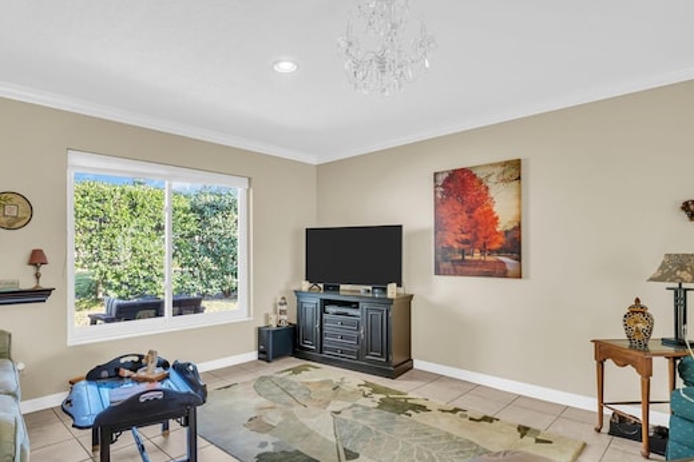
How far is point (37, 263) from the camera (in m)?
3.354
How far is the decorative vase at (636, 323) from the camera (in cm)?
276.6
